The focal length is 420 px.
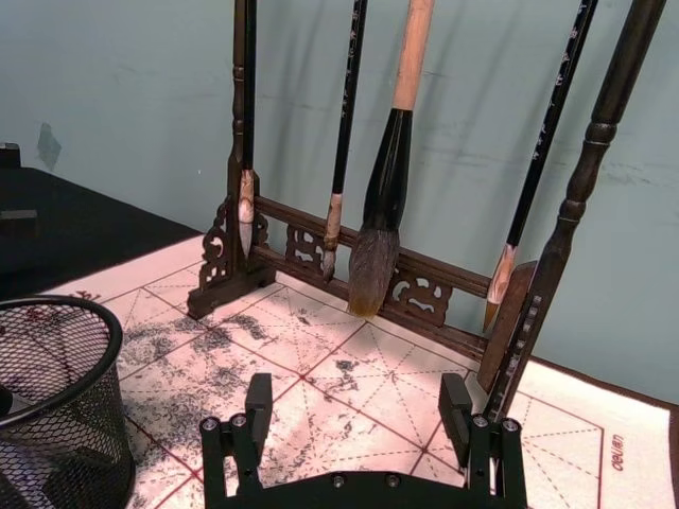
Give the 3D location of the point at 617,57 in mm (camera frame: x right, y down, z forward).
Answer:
(131, -92, 193)

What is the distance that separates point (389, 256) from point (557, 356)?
0.210 m

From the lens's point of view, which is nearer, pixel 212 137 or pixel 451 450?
pixel 451 450

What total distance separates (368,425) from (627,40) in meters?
0.260

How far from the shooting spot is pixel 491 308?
0.838 feet

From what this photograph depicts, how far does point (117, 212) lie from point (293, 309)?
32.7 cm

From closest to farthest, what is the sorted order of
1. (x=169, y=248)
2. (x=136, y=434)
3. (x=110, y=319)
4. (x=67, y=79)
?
(x=110, y=319) < (x=136, y=434) < (x=169, y=248) < (x=67, y=79)

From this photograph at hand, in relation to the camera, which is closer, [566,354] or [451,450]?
[451,450]

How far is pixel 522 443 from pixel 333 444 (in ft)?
0.427

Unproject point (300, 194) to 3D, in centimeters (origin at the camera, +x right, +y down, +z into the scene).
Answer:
(-4.0, -6.6, 46.2)

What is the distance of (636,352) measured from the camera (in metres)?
0.339

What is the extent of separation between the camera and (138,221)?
1.808 ft

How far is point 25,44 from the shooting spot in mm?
624

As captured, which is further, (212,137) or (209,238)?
(212,137)

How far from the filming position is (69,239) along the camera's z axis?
1.579 ft

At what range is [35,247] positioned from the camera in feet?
1.491

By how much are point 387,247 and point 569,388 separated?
0.675ft

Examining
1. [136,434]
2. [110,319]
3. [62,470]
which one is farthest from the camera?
[136,434]

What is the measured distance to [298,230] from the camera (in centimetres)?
34.5

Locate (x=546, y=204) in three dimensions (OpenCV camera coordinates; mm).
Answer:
(173, -42, 342)

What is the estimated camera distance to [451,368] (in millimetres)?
348

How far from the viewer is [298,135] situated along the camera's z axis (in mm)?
441

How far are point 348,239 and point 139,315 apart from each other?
0.667ft
